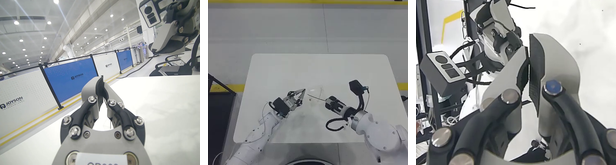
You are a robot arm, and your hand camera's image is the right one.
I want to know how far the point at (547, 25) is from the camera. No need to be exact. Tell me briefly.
Its depth is about 399 mm.
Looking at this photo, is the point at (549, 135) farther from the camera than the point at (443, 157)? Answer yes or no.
Yes
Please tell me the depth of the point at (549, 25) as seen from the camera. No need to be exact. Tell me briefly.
Somewhere near 393 mm.
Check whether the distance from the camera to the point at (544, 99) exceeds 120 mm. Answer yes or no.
No
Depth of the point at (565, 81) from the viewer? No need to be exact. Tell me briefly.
Roughly 92 mm from the viewpoint.
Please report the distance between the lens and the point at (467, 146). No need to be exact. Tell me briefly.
About 73 mm from the camera.
